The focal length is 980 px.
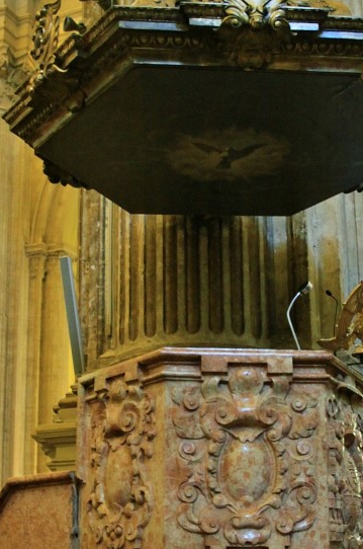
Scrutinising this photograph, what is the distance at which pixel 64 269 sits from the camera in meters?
4.58

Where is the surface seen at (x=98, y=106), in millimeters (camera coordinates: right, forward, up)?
(-328, 3976, 662)

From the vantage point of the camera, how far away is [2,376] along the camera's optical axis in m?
13.5

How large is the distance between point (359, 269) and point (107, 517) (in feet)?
7.51

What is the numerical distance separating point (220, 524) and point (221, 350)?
1.88 ft

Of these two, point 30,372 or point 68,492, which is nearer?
point 68,492

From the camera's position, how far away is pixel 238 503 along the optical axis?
3122 mm

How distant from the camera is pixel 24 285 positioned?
47.0 ft

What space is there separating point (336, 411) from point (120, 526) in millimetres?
842

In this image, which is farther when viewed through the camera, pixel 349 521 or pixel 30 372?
pixel 30 372

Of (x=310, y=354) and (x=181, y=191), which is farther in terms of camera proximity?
(x=181, y=191)

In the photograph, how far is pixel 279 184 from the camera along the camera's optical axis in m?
4.54

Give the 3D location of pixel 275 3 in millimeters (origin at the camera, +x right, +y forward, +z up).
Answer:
(332, 3505, 945)

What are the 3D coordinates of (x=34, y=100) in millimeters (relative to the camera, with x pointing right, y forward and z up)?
(-590, 4049, 696)

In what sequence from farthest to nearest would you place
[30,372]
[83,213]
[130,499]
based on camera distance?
[30,372] > [83,213] > [130,499]

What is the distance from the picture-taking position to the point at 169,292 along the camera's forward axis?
4.61m

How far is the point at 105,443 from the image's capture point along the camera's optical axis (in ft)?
11.5

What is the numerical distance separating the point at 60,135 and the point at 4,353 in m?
9.81

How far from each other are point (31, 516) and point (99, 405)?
61cm

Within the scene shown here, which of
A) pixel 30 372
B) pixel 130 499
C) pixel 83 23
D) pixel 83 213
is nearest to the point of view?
pixel 130 499

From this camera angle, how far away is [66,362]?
14.3 m

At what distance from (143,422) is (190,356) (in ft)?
0.94

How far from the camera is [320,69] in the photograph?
12.0 ft
